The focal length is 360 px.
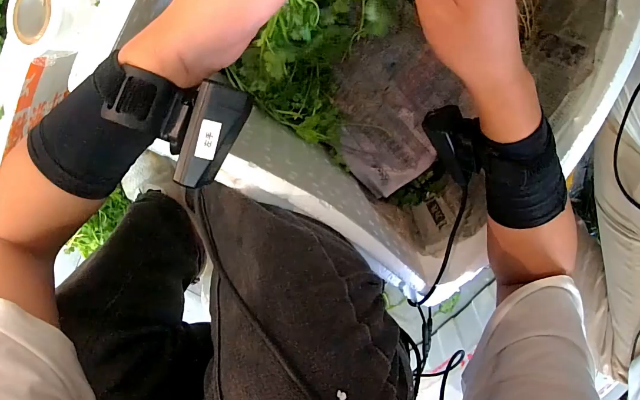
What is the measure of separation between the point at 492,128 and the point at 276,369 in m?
0.216

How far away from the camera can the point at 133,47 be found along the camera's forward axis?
17.9 centimetres

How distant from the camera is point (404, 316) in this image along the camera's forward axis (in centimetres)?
89.1

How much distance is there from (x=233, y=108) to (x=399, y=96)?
0.241 m

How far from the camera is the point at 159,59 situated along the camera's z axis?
0.584 feet

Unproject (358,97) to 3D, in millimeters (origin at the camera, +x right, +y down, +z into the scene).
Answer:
(48, -117, 408)

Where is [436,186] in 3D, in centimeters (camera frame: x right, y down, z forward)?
(15.8, -1.5, 47.1)

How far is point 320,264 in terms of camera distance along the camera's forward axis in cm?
23.9

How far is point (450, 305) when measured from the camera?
0.839 meters

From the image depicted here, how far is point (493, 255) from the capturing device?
32.1 centimetres

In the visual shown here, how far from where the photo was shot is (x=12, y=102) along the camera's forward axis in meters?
0.233

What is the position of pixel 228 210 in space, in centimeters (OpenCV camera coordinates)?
(-7.5, 0.9, 28.8)

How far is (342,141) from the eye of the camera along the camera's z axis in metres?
0.441

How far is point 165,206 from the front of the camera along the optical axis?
499mm
